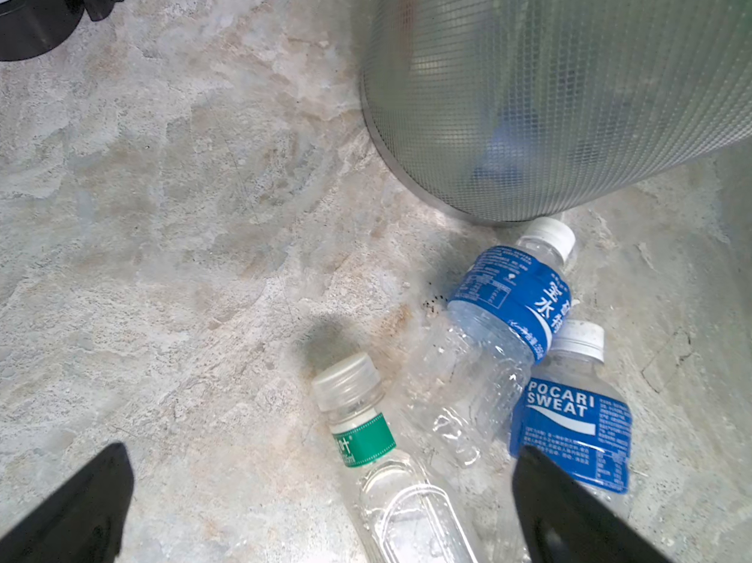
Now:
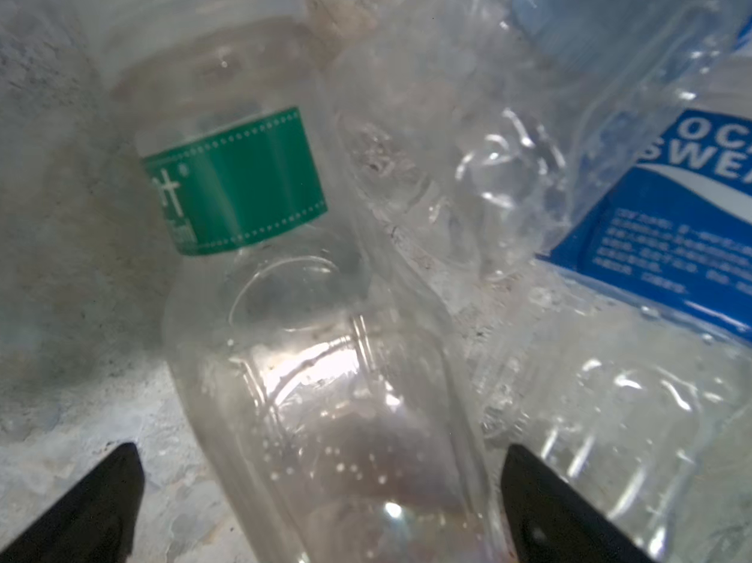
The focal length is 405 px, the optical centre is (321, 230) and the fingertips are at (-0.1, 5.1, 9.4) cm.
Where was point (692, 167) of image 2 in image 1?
[545, 406]
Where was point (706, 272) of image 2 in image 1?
[562, 454]
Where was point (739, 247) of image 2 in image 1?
[572, 441]
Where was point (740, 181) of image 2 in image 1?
[562, 411]
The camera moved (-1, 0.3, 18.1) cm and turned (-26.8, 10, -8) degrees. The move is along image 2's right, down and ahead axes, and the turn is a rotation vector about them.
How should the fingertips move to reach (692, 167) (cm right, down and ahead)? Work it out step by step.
Same point in image 1: (545, 406)
Lens distortion: small
With the camera's turn undone = (545, 406) rotated by (26.8, -10, 8) degrees = (434, 222)
Disparity in x = 434 - 692 = -258 px
Pixels from centre = 434 - 321 = 113 px
Depth = (focal length · move right - pixels from centre · move ahead) / disparity = (405 · (-1) - 113 · 18.1) / (-258) = (-405 - 2045.3) / (-258) = -2450.3 / (-258) = 9.5 cm
Right of the camera = (x - centre x) · depth / focal length = (692 - 321) · 9.5 / 405 = 8.7 cm
Down from the camera = (y - centre y) · depth / focal length = (167 - 230) · 9.5 / 405 = -1.5 cm
From the fingertips = (right, down, depth) - fingertips = (8.7, -1.5, 9.5) - (-0.1, 5.1, 9.4) = (8.8, -6.6, 0.1) cm
If I closed now, would that point be between the fingertips? no
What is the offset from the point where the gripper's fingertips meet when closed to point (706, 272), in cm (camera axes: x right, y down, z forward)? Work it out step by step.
Same point in image 1: (562, 454)
Lens distortion: small
With the camera's turn undone = (562, 454) rotated by (26.8, -10, 8) degrees = (436, 258)
Disparity in x = 436 - 706 = -270 px
Pixels from centre = 436 - 321 = 115 px
Depth = (focal length · move right - pixels from centre · move ahead) / disparity = (405 · (-1) - 115 · 18.1) / (-270) = (-405 - 2081.5) / (-270) = -2486.5 / (-270) = 9.2 cm
Right of the camera = (x - centre x) · depth / focal length = (706 - 321) · 9.2 / 405 = 8.7 cm
Down from the camera = (y - centre y) · depth / focal length = (272 - 230) · 9.2 / 405 = 1.0 cm
From the fingertips = (right, down, depth) - fingertips = (8.7, 1.0, 9.2) - (-0.1, 5.1, 9.4) = (8.8, -4.1, -0.2) cm
If I closed now, would that point be between the fingertips? no
